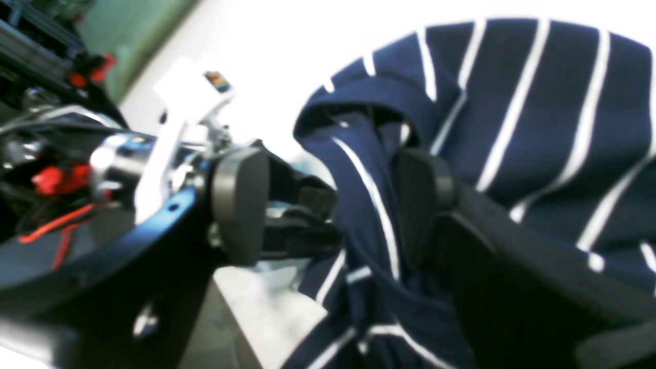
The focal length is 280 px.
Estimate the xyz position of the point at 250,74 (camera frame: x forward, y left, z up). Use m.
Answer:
(0.344, 0.095, 0.135)

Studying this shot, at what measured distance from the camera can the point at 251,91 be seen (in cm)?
33.2

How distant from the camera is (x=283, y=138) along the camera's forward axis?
0.284 meters

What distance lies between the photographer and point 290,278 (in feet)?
0.768

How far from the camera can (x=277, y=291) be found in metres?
0.236

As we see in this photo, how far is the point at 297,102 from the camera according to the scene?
0.289 meters

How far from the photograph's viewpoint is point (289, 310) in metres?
0.226

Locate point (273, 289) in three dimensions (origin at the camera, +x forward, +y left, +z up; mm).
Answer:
(238, 46, -89)

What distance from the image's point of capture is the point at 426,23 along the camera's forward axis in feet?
0.839

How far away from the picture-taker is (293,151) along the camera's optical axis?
0.271 metres

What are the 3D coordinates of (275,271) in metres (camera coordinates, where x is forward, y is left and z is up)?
(0.242, 0.045, -0.074)

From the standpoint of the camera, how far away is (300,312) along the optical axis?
221mm
